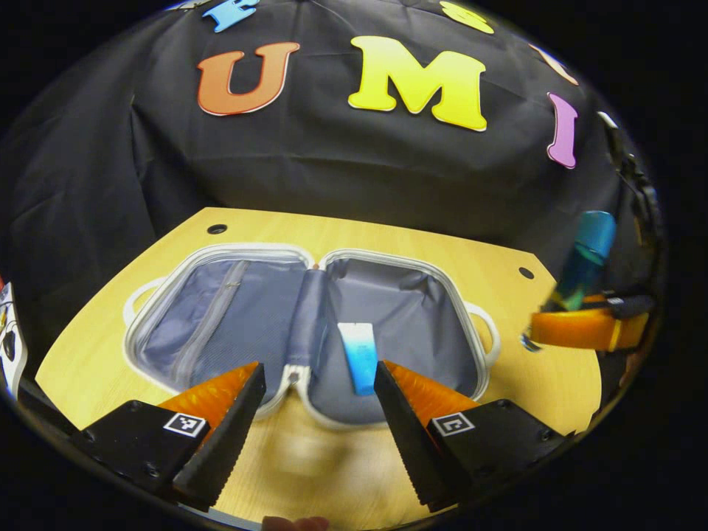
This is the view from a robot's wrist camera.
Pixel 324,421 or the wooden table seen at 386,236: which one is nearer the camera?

pixel 324,421

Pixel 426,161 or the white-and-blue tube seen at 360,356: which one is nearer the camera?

white-and-blue tube seen at 360,356

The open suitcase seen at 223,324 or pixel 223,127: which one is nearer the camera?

open suitcase seen at 223,324

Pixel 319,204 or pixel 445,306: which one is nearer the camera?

pixel 445,306

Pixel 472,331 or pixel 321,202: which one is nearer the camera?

pixel 472,331

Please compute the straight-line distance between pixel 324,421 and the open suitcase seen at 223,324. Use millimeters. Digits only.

171

